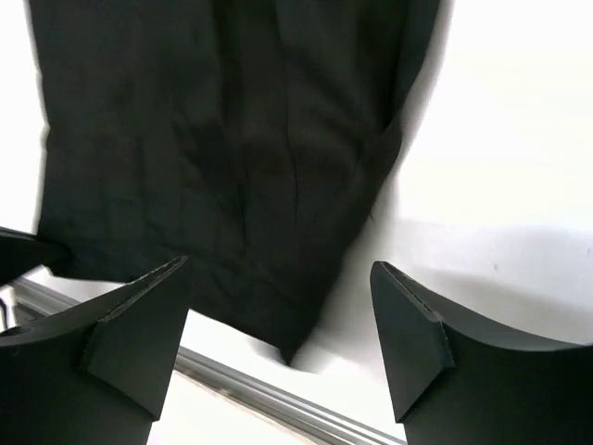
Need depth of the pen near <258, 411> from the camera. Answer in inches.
I'd need a view that shows the pen, and this one doesn't.
Range to the clothing near <233, 139>, in inches?
10.1 in
What distance is the point at <64, 333> from the camera at, in inches?
2.8 in
